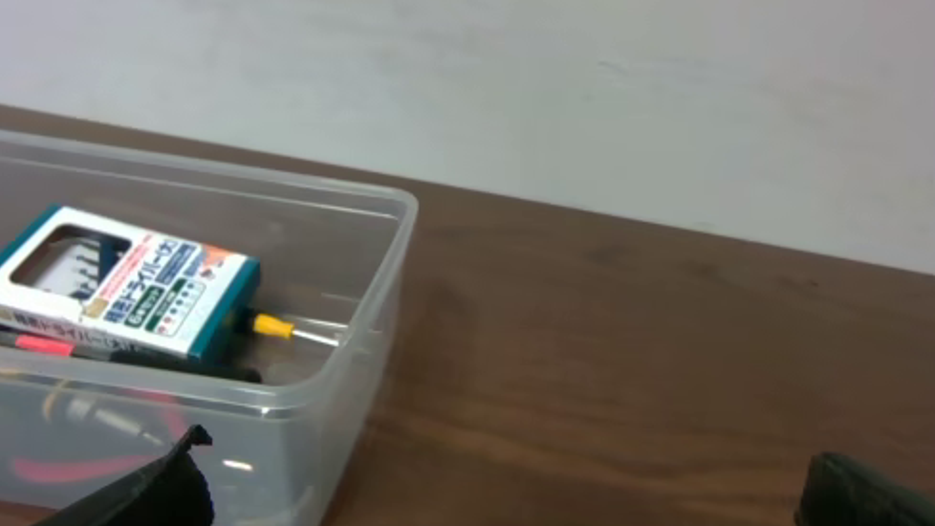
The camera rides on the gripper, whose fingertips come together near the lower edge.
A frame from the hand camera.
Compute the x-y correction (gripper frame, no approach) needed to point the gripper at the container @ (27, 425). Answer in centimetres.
18.8 centimetres left, 8.4 centimetres down
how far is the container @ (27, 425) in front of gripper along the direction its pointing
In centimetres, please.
12.4 centimetres
